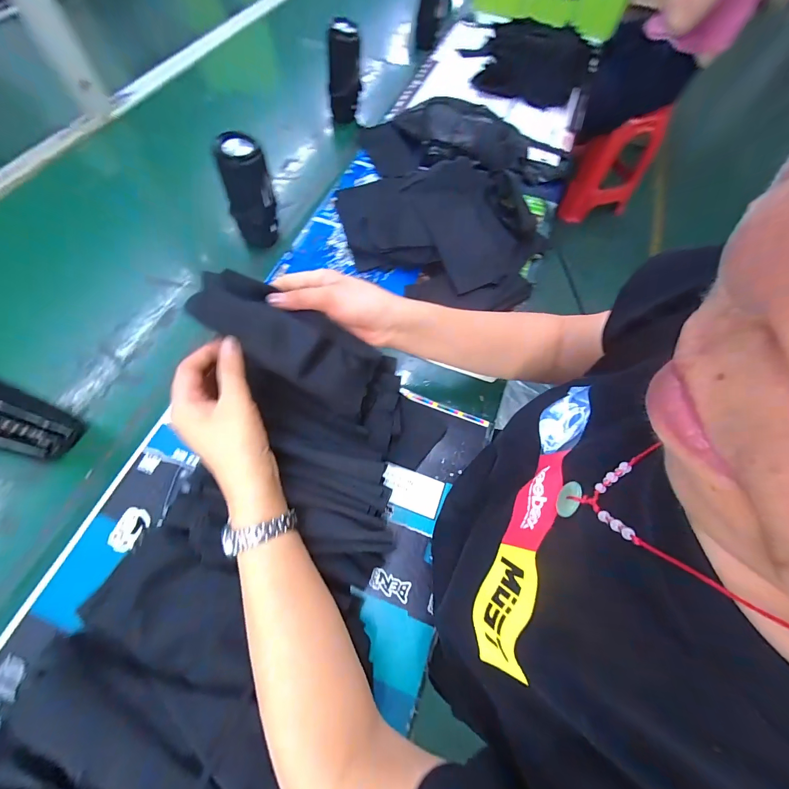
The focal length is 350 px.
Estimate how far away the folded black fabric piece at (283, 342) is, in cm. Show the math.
Endpoints: (201, 278), (371, 383)
Real size: about 19.0 cm
Size in the image = sqrt((371 - 201)^2 + (383 - 278)^2) = 200 px
Depth = focal length * real size / size in the image = 350 * 19.0 / 200 = 33.2 cm
